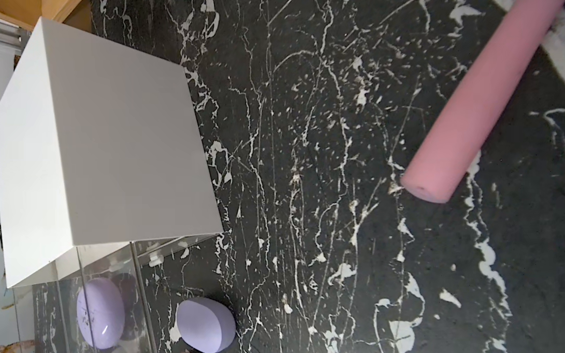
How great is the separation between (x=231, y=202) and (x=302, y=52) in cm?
12.8

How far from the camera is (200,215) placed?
0.305 meters

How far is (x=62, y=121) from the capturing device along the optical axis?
0.222 metres

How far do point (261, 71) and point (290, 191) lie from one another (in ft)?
0.324

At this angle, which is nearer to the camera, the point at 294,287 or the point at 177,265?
the point at 294,287

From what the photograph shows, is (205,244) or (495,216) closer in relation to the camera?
(495,216)

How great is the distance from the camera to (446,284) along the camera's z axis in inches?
8.92

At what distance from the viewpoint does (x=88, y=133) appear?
237 mm

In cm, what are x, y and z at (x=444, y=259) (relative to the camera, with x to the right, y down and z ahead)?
(8.9, 4.6, 22.8)

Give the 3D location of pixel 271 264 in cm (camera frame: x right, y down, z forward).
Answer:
(-1.1, 6.9, 29.0)

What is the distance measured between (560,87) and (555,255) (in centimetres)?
7.5

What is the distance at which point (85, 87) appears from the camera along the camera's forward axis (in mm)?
248

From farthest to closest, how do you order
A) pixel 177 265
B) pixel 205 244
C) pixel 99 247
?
pixel 177 265
pixel 205 244
pixel 99 247

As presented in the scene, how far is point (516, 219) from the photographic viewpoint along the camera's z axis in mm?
214

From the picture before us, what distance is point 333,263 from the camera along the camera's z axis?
263 mm

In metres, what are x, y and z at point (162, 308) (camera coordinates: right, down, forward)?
(-0.134, 0.139, 0.364)

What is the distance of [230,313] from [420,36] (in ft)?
0.779

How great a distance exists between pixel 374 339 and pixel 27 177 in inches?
11.19

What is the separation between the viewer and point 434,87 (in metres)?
0.237

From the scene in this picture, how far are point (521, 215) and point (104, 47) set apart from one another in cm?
30.1

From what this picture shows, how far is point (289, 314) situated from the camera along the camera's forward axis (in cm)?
27.8

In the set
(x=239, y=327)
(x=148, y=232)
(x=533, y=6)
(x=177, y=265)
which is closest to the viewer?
(x=533, y=6)

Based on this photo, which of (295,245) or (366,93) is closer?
(366,93)
